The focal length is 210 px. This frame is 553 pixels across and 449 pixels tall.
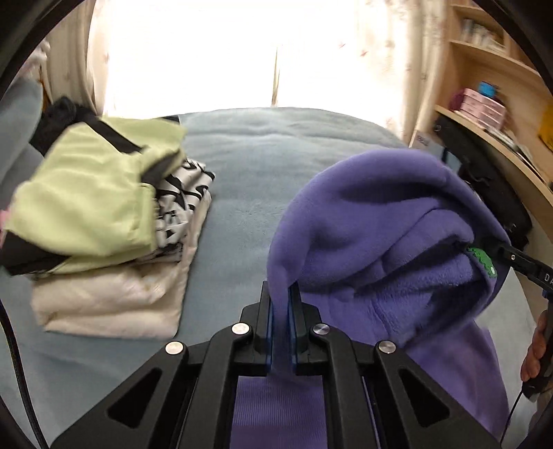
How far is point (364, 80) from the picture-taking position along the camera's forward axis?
730mm

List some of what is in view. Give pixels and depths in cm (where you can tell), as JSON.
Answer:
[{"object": "green label", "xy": [482, 260]}, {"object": "purple garment", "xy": [380, 221], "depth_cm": 12.3}]

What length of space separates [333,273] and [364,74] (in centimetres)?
102.6

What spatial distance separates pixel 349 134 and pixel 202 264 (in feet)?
1.959

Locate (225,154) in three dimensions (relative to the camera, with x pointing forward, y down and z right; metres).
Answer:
(0.467, -0.189, -0.118)

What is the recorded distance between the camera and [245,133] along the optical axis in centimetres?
56.1

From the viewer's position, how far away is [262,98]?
0.821 metres

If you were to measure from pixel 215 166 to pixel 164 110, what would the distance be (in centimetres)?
66.3

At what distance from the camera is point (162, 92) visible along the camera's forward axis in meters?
0.694

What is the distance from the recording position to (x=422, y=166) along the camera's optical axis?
0.310ft

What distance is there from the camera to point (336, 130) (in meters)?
0.626

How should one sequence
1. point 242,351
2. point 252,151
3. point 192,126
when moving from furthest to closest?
point 192,126 > point 252,151 > point 242,351

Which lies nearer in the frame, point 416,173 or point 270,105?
point 416,173

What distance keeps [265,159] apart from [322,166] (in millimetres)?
130

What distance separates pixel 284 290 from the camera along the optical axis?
0.108 metres

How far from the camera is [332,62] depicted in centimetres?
68.7

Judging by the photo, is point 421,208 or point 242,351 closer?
point 242,351

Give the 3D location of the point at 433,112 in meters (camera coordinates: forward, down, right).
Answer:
(0.751, -0.644, 0.827)
